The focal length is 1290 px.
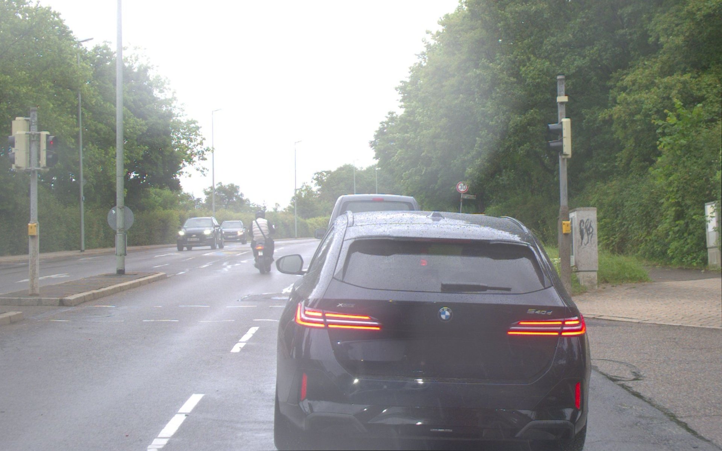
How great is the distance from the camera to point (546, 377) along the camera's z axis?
6736 mm

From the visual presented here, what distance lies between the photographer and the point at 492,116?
4277 cm

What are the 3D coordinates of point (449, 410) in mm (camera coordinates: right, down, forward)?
(470, 978, 6683)

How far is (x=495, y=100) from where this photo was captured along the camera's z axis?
44.7m

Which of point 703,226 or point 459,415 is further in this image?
point 703,226

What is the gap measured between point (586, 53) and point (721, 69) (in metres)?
6.55

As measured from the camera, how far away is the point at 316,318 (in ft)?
22.2

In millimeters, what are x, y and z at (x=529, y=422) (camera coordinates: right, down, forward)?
(897, 1053, 6776)

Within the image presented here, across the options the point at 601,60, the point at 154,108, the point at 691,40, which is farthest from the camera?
the point at 154,108

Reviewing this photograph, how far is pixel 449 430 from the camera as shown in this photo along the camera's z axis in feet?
22.0

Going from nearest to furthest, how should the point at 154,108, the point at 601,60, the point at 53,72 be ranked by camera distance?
the point at 601,60
the point at 53,72
the point at 154,108

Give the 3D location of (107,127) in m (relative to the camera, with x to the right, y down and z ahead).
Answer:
(-12.89, -4.74, 66.10)

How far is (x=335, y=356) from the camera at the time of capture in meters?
6.78

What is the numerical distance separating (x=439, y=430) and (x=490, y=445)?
304 mm

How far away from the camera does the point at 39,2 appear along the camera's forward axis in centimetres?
5881

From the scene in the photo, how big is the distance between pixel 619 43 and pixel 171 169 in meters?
44.9

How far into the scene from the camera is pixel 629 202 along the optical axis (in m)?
35.0

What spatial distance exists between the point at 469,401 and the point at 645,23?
121 feet

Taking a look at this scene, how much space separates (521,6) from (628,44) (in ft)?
18.7

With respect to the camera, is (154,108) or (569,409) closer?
(569,409)

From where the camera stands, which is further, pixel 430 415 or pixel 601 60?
pixel 601 60

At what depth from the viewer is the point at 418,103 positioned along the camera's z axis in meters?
70.5

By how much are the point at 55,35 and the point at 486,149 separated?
874 inches
